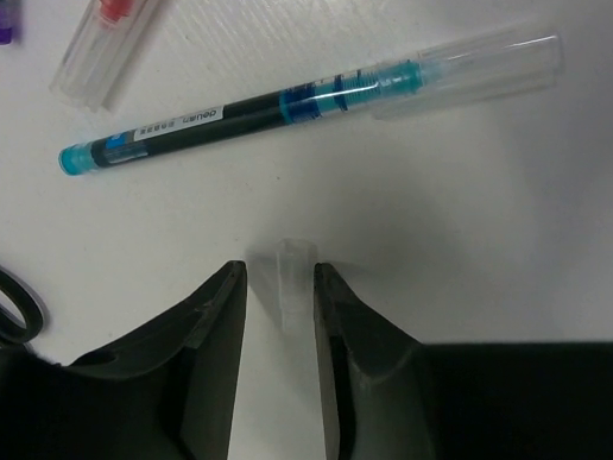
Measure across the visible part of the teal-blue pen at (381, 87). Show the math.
Actual size ~ 14.1 cm
Endpoints: (61, 153), (558, 51)
Size in the image = sqrt((558 - 61)**2 + (153 - 51)**2) = 507 px
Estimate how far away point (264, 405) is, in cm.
18.4
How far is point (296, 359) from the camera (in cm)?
16.9
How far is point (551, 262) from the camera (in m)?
0.130
